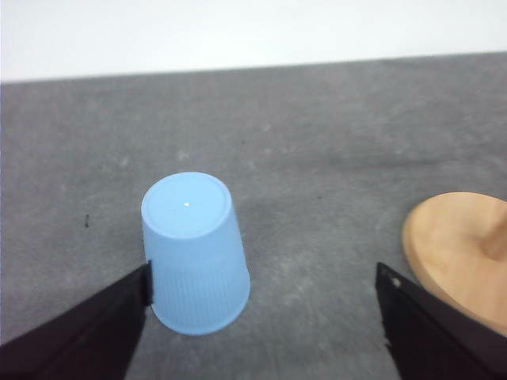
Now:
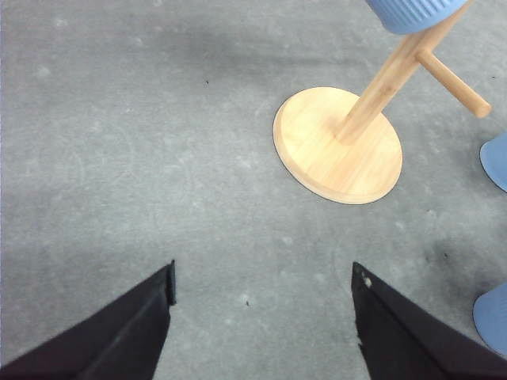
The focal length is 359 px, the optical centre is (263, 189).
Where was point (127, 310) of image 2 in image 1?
on the gripper
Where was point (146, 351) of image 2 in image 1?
on the gripper
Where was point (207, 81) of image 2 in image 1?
[320, 197]
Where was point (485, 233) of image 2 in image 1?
out of view
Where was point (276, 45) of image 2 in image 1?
[387, 152]
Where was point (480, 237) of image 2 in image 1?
out of view
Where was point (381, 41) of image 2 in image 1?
[506, 135]
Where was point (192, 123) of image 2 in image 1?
[308, 244]
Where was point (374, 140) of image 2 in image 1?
out of view
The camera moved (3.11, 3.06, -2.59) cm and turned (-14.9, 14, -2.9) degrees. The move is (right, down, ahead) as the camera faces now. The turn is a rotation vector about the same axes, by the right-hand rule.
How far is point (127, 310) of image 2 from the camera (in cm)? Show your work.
Same point in image 1: it moves with the camera, so can't triangulate
Depth ≈ 9.4 cm
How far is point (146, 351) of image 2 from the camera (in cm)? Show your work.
Same point in image 1: it moves with the camera, so can't triangulate
Depth ≈ 10.2 cm
